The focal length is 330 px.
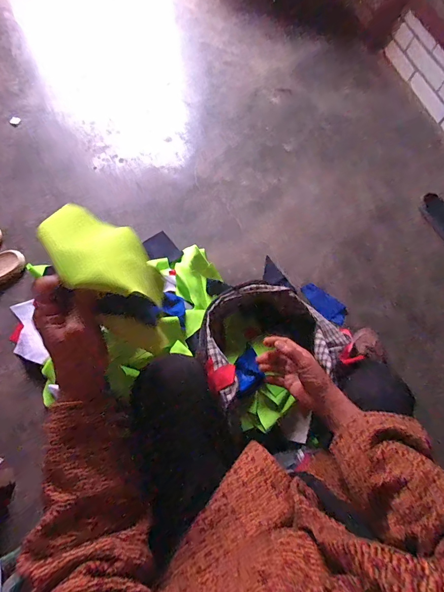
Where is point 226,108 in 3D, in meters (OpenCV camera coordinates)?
(0.019, -0.732, 1.274)

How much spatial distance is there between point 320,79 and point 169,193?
2.795 feet

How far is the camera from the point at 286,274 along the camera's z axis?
100.2cm

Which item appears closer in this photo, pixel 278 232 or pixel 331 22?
pixel 278 232

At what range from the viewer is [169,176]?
1.130 m

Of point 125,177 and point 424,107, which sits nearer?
point 125,177

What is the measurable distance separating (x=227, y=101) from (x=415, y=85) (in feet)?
2.431

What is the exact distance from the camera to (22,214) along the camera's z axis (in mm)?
1042

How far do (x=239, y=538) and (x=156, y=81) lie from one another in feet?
5.026

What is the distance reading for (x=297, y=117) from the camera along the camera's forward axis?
1.294 metres

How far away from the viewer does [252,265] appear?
3.336ft

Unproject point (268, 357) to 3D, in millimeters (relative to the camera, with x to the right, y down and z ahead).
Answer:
(80, 107, 564)

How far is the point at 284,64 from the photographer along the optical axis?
1.378 meters

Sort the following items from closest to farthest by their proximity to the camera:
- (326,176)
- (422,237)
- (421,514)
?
(421,514) → (422,237) → (326,176)

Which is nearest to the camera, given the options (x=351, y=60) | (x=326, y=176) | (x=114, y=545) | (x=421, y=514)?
(x=114, y=545)

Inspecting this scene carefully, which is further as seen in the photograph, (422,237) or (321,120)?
(321,120)

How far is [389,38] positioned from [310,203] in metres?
0.792

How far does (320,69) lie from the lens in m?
1.358

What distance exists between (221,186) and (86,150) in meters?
0.501

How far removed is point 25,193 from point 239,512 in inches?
44.39

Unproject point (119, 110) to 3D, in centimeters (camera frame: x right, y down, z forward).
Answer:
(-38.9, -70.4, 123.8)

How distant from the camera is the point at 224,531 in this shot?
0.367 metres

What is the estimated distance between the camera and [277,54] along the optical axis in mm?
1419
